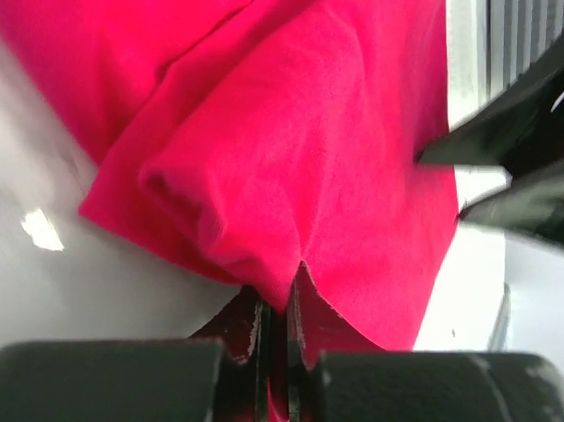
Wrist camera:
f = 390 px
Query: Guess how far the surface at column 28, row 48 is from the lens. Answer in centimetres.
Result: 8.3 cm
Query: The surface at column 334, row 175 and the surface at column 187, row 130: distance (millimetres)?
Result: 80 mm
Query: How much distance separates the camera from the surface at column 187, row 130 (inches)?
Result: 4.4 in
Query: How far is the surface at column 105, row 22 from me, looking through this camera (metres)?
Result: 0.096 m
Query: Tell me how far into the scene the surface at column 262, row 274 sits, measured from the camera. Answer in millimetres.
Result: 113 mm
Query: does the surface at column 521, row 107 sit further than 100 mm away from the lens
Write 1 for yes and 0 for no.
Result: 1
